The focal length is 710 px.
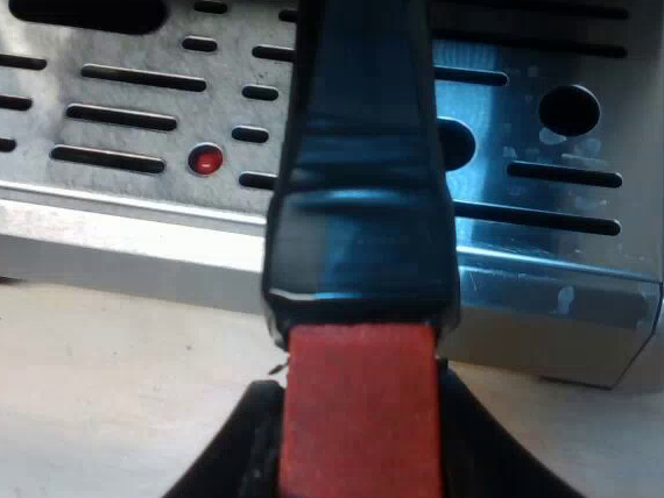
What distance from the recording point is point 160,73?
0.24 meters

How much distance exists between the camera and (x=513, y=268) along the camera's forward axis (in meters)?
0.21

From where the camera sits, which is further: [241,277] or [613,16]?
[613,16]

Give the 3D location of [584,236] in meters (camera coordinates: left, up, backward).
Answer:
(-0.075, 0.004, -0.214)

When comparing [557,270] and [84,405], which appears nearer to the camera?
[557,270]

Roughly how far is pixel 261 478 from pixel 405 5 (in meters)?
0.08

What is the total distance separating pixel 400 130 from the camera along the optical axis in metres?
0.10

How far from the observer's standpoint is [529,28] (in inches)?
9.62

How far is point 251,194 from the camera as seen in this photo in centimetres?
22.3

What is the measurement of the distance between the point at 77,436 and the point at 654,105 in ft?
0.73

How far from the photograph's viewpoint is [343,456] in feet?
0.29

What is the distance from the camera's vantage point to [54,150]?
0.23m

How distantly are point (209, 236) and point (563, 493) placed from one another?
0.16m

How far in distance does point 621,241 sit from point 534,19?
0.09m

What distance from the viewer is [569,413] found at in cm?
24.8

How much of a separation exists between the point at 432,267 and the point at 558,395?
0.18 meters

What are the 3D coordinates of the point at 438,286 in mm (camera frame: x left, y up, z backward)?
(-14, -5, -95)

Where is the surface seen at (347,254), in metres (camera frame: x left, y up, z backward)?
(-0.002, -0.001, -0.097)

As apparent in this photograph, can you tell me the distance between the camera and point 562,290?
0.685 feet

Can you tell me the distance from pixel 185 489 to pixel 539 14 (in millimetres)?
217

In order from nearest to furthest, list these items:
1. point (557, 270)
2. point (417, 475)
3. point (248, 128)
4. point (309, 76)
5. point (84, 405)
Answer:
point (417, 475), point (309, 76), point (557, 270), point (248, 128), point (84, 405)

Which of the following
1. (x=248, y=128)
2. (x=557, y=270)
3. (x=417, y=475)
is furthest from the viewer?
(x=248, y=128)
